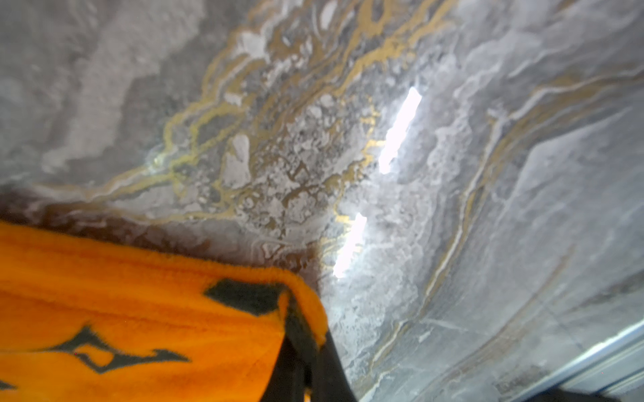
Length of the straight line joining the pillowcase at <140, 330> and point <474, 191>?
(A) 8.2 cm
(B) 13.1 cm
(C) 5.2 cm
(B)
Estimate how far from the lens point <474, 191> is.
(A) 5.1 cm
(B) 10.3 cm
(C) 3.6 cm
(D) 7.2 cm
(D)
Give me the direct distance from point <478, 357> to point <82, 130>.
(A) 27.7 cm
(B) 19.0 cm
(B)
